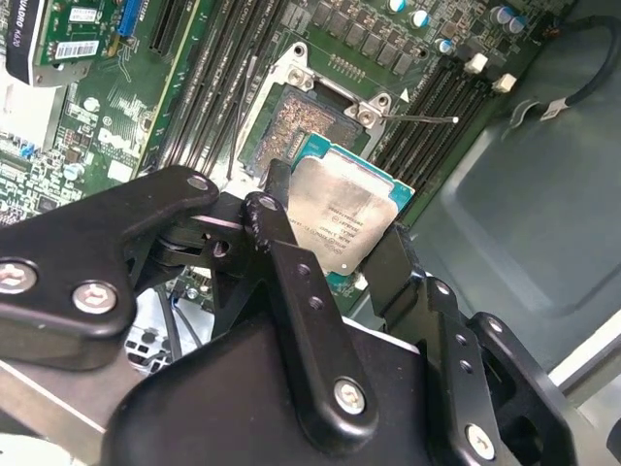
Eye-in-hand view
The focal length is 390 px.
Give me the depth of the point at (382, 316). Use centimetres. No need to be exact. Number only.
13
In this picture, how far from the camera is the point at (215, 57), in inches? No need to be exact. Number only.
8
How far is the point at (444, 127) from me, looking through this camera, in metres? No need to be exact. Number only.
0.23
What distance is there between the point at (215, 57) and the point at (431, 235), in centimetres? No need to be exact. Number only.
17
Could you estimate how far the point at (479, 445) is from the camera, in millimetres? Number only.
66
